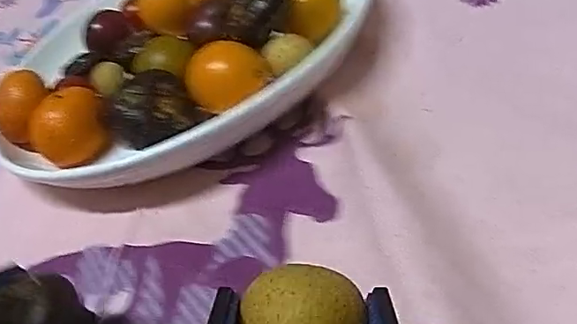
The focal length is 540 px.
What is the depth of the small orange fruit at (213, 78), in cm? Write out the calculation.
Actual span ≈ 3.9 cm
Edge pixels: (189, 94), (257, 52)
Apparent span = √((257 − 189)² + (94 − 52)²) = 80 px
Depth = focal length × actual span / apparent span = 540 × 3.9 / 80 = 26.3 cm
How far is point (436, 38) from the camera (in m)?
0.28
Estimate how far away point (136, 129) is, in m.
0.25
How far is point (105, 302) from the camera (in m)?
0.22
